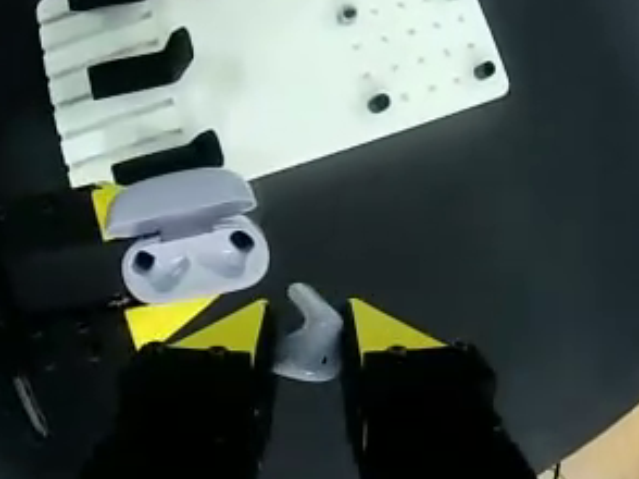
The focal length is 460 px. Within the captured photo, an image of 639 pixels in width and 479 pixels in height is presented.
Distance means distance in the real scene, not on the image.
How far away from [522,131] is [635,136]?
123 mm

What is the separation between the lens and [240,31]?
10.16 inches

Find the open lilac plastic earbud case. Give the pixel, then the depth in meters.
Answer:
(185,240), 0.144 meters

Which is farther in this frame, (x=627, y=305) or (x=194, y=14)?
(x=627, y=305)

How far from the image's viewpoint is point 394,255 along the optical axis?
0.293 meters

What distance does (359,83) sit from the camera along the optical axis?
272 millimetres

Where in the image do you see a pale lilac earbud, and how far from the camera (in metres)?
[305,342], 0.102 metres

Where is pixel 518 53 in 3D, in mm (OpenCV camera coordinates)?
(145, -128, 289)

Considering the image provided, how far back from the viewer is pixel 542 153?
30.1cm

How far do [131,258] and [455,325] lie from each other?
23.0 centimetres

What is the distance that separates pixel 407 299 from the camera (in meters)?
0.298

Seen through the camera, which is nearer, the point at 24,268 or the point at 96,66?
the point at 96,66

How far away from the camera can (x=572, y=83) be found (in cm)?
29.9

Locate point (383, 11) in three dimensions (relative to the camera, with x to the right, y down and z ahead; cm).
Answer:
(4.2, -14.5, 26.9)

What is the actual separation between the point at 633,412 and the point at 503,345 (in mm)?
1340

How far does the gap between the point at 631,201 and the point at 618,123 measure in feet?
0.218

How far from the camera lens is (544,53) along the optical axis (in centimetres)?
29.3

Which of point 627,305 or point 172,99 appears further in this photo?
point 627,305

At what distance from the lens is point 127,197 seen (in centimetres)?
13.4
